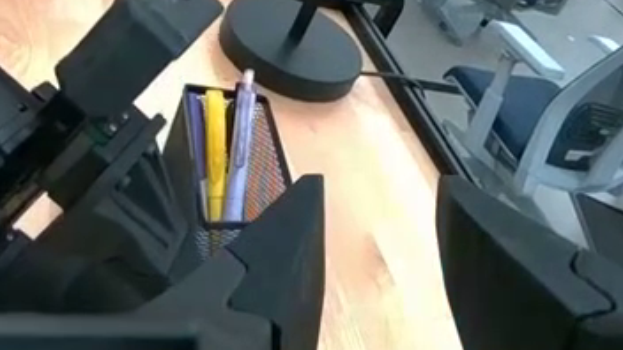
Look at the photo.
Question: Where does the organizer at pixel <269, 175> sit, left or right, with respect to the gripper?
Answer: left

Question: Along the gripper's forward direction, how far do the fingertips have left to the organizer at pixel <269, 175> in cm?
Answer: 18.8 cm

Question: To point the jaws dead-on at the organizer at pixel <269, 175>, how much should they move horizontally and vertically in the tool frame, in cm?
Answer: left: 4.0 cm, then down: 9.7 cm

